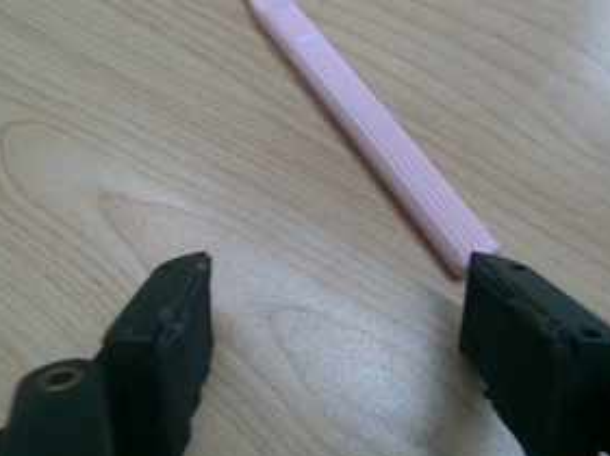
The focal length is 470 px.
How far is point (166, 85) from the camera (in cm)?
14.6
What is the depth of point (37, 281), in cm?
11.7
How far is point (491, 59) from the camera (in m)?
0.150
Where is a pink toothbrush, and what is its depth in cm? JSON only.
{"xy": [374, 131], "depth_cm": 13.1}
